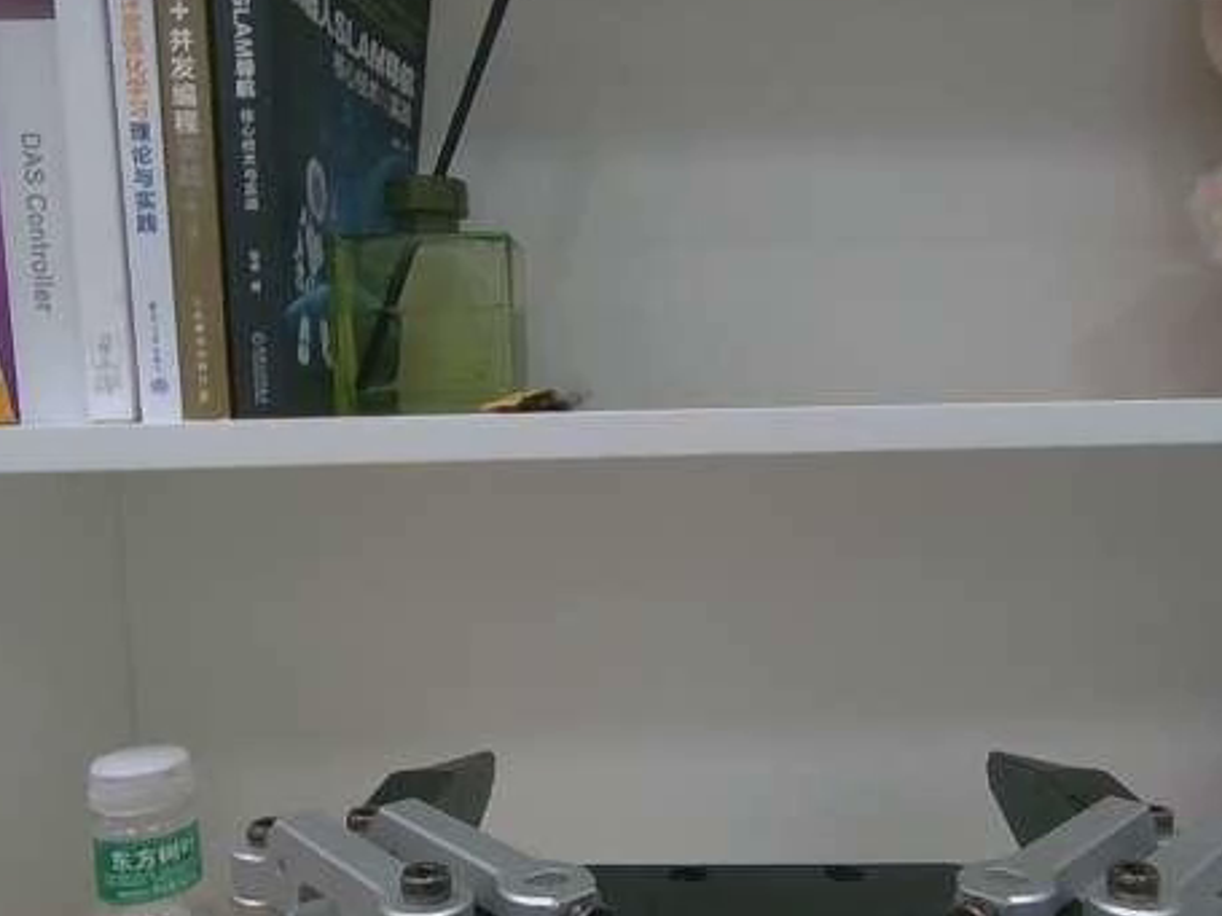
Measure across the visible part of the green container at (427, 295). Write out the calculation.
Real size ≈ 9.0 cm
Edges: (334, 298), (520, 293)
Apparent size = √((520 - 334)² + (298 - 293)²) = 186 px
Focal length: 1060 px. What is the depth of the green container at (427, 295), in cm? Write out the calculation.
Distance from the camera = focal length · real size / apparent size = 1060 · 9.0 / 186 = 51.3 cm
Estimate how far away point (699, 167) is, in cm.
64.2
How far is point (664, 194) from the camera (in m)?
0.642
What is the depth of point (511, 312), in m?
0.520
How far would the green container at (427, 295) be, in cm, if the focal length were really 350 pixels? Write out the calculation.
Distance from the camera = focal length · real size / apparent size = 350 · 9.0 / 186 = 16.9 cm
